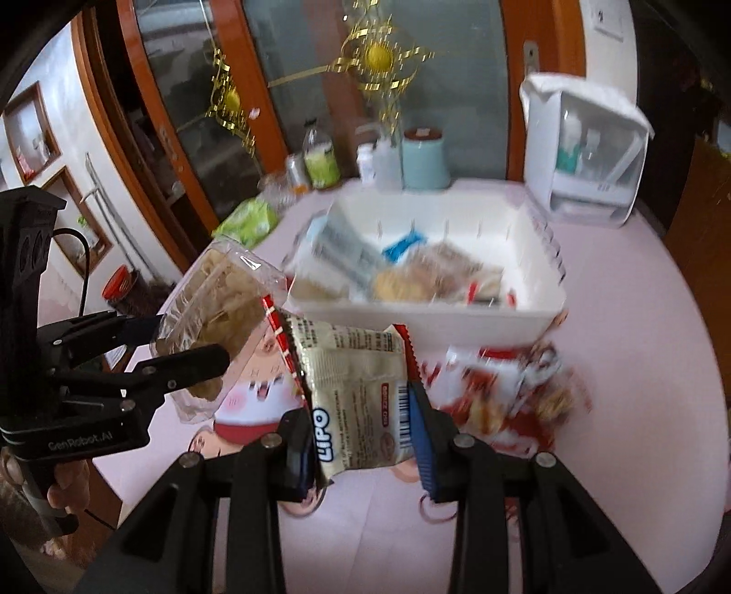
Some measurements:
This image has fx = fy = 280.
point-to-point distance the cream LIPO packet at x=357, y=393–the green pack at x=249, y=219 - 59 centimeters.
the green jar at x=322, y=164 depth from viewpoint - 60 centimeters.
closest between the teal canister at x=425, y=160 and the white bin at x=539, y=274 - The white bin.
